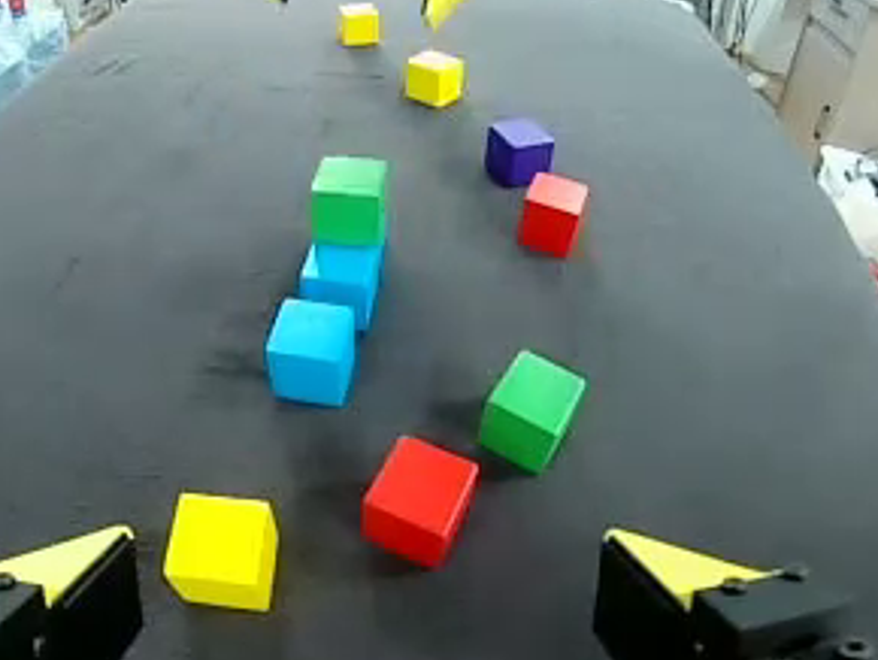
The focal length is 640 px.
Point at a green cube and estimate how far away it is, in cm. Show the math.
Location: (534, 401)
Endpoints: (506, 456), (552, 364)
Apparent size = sqrt((552 - 506)^2 + (456 - 364)^2) = 103 px
Actual size: about 4.0 cm
Distance = focal length * actual size / apparent size = 640 * 4.0 / 103 = 24.9 cm
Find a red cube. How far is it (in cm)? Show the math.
Location: (419, 491)
Endpoints: (394, 553), (439, 450)
Apparent size = sqrt((439 - 394)^2 + (553 - 450)^2) = 112 px
Actual size: about 3.9 cm
Distance = focal length * actual size / apparent size = 640 * 3.9 / 112 = 22.3 cm
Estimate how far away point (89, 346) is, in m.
0.285
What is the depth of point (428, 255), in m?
0.334
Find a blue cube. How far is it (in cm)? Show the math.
Location: (313, 337)
Endpoints: (306, 400), (314, 304)
Apparent size = sqrt((314 - 306)^2 + (400 - 304)^2) = 96 px
Actual size: about 4.0 cm
Distance = focal length * actual size / apparent size = 640 * 4.0 / 96 = 26.7 cm
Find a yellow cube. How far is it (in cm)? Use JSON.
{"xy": [219, 564], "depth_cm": 18.5}
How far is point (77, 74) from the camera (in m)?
0.515
